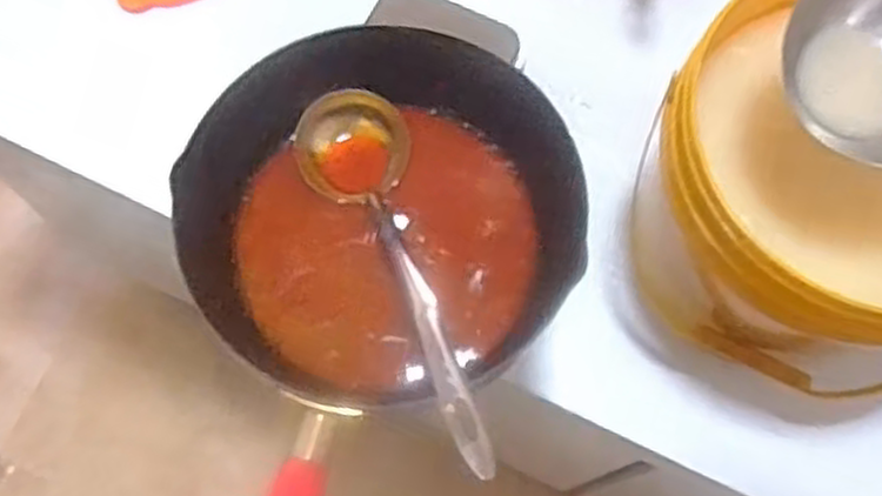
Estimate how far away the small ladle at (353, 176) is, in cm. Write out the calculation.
Edge pixels: (374, 93), (478, 478)
Real span ≈ 21.9 cm
Span in the image = sqrt((478 - 374)^2 + (478 - 93)^2) = 399 px
Focal length ≈ 900 px
Distance from the camera = focal length * real span / span in the image = 900 * 21.9 / 399 = 49.4 cm
